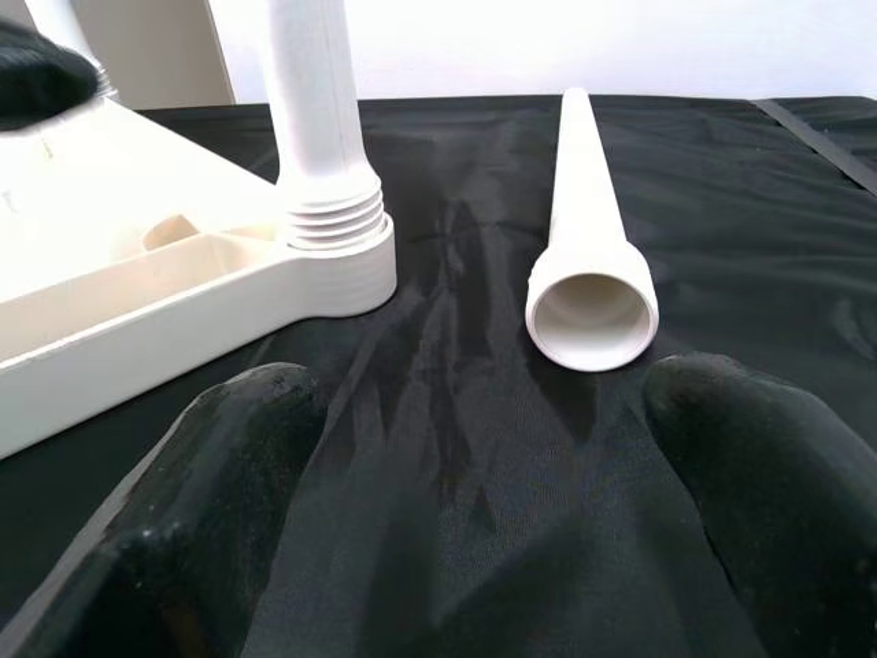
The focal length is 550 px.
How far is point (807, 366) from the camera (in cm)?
23.3
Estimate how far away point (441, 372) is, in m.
0.236
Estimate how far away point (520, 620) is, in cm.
14.5
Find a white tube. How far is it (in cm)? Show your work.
Location: (330, 185)
Opposite edges: (274, 129), (357, 112)
Apparent size = √((357 - 274)² + (129 - 112)²) = 85 px
True size ≈ 3.5 cm
Depth = focal length · true size / apparent size = 550 · 3.5 / 85 = 22.6 cm
